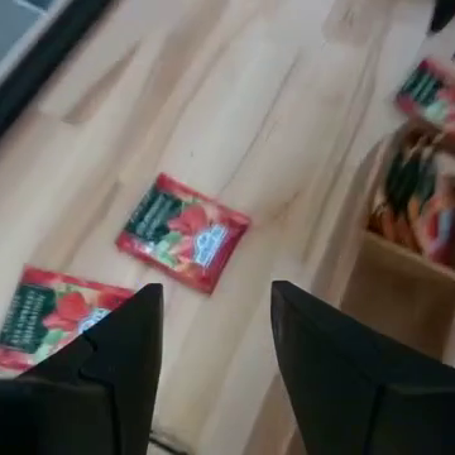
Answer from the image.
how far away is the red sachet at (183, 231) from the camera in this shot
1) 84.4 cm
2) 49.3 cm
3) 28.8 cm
3) 28.8 cm
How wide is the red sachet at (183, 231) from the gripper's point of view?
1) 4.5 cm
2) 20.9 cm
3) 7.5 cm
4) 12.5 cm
3) 7.5 cm
